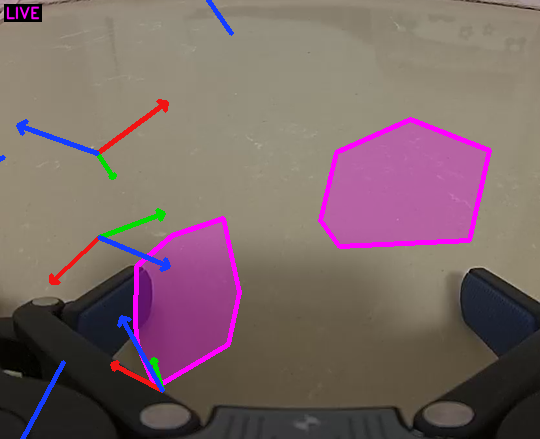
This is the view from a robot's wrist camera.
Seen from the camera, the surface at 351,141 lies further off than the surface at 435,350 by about 3.4 in.
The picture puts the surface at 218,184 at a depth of 9.1 in.
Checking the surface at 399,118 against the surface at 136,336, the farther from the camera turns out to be the surface at 399,118.
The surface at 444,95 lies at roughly 10.8 in from the camera.
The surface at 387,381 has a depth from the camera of 6.1 in.
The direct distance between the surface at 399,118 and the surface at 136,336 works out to 7.1 in.
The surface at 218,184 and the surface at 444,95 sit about 5.9 in from each other.
